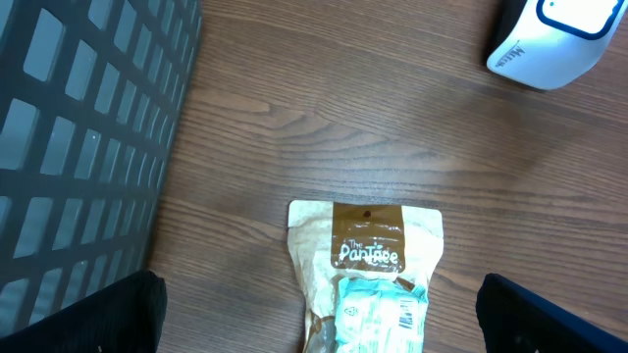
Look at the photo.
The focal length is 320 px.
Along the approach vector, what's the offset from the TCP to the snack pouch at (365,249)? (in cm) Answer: 16.5 cm
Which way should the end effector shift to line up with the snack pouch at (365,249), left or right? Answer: Right
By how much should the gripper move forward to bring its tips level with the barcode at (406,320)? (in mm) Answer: 117 mm
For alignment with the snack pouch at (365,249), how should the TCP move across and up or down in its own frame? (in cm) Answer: Right by 4.7 cm, down by 11.8 cm
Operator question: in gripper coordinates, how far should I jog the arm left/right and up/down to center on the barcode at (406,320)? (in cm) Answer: Right by 7.8 cm, down by 15.4 cm
